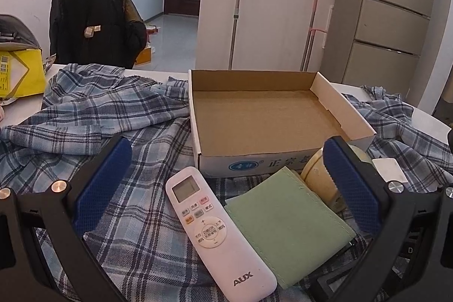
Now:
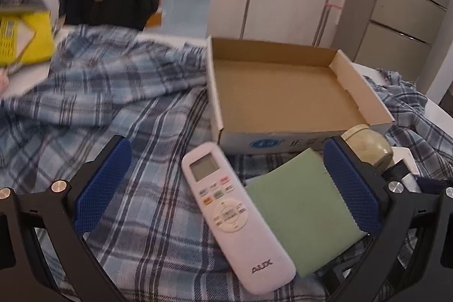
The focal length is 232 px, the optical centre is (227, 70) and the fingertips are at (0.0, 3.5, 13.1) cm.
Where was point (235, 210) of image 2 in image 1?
[214, 227]
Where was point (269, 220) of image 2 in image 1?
[248, 236]
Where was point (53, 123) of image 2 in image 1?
[46, 152]
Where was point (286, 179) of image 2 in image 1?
[262, 197]
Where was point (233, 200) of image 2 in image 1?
[212, 218]
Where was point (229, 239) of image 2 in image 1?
[210, 254]
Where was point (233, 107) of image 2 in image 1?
[211, 133]
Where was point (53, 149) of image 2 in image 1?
[46, 175]
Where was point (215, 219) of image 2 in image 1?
[197, 236]
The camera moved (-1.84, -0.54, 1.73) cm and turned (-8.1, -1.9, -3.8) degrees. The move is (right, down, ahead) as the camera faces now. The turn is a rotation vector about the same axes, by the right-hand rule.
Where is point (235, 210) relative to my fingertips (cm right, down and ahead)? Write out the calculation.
Match in image 1: (214, 227)
Lens distortion: too large to triangulate
Estimated depth ~ 15.6 cm
Right of the camera ~ 0.6 cm
Down from the camera ~ 10.8 cm
Offset = (right, down, depth) - fingertips = (0.6, 10.8, 15.6) - (0.0, 3.5, 13.1) = (0.6, 7.3, 2.5) cm
Between the fingers? no
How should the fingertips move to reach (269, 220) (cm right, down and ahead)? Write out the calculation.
Match in image 1: (248, 236)
Lens distortion: too large to triangulate
Estimated depth ~ 15.1 cm
Right of the camera ~ 3.2 cm
Down from the camera ~ 11.7 cm
Offset = (right, down, depth) - fingertips = (3.2, 11.7, 15.1) - (0.0, 3.5, 13.1) = (3.2, 8.2, 2.0) cm
Between the fingers? no
